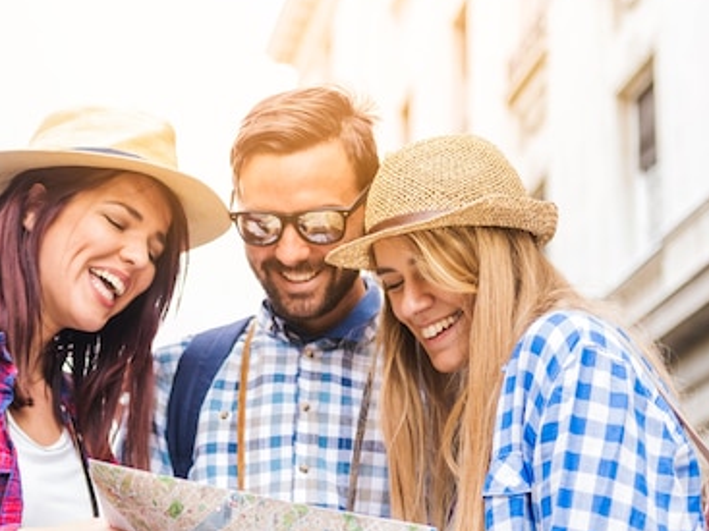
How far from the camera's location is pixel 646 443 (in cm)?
234

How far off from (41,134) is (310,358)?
0.85m

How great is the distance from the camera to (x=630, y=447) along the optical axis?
2.31 metres

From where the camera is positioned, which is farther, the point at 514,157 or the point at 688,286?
the point at 514,157

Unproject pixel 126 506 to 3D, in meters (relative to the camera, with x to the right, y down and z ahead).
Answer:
(-0.34, 0.37, 2.31)

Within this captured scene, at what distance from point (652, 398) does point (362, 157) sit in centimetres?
141

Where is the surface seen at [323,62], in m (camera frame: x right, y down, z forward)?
(-0.62, -4.07, 30.90)

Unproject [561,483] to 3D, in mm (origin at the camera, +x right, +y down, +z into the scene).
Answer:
(307, 325, 2300)

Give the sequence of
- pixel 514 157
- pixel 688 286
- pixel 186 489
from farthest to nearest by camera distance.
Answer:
pixel 514 157
pixel 688 286
pixel 186 489

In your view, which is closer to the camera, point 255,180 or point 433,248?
point 433,248

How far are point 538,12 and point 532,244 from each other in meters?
14.8

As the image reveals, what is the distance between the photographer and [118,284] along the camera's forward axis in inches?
117

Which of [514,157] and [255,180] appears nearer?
[255,180]

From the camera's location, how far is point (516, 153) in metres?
17.9

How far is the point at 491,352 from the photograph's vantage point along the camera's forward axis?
263 cm

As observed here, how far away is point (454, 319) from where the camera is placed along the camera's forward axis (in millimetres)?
2896

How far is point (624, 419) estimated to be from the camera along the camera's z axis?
2.33 meters

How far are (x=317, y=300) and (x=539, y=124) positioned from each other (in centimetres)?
1393

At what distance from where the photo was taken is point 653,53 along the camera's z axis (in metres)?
13.9

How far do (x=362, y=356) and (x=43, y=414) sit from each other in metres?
0.95

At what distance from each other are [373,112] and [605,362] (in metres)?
1.58

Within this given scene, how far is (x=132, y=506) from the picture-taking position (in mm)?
2298

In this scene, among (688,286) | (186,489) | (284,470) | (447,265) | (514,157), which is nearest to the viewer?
(186,489)
